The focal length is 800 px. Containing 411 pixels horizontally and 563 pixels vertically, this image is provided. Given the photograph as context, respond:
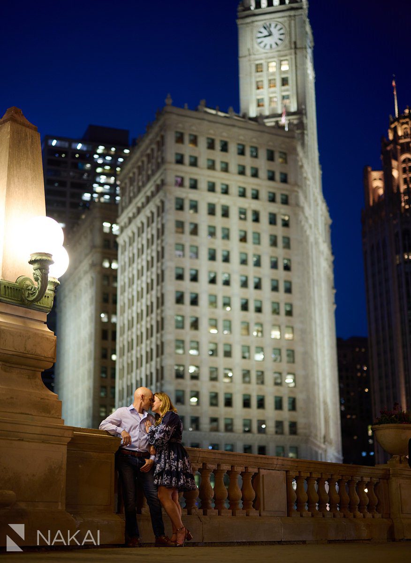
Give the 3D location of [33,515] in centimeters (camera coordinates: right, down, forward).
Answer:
(-223, 303, 1041)

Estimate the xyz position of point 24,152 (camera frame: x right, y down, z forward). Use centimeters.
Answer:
(-274, -195, 1214)

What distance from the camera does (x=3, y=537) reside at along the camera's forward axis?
32.8ft

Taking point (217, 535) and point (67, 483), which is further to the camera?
point (217, 535)

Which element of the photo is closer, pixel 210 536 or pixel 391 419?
pixel 210 536

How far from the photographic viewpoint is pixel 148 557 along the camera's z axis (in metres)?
9.97

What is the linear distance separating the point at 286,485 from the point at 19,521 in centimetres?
720

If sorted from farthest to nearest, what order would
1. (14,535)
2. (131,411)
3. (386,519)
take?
(386,519)
(131,411)
(14,535)

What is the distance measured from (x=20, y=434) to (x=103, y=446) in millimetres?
1962

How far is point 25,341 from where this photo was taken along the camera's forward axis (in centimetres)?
1107

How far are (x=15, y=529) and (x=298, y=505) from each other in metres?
7.79

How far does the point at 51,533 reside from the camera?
10.5 m

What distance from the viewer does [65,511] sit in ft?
36.4

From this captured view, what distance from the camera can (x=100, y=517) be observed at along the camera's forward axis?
11734 millimetres

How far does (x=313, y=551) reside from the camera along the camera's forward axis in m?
11.9

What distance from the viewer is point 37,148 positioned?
12.5m

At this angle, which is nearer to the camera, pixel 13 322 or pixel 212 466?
pixel 13 322

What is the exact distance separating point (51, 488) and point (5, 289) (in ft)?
9.14

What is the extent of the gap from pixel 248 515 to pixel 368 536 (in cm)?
387

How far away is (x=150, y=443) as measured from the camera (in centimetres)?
1280

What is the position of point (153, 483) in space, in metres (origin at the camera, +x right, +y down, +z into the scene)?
(-0.82, 3.21, 12.79)

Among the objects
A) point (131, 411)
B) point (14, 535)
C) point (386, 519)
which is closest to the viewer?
point (14, 535)

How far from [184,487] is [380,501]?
7.98 meters
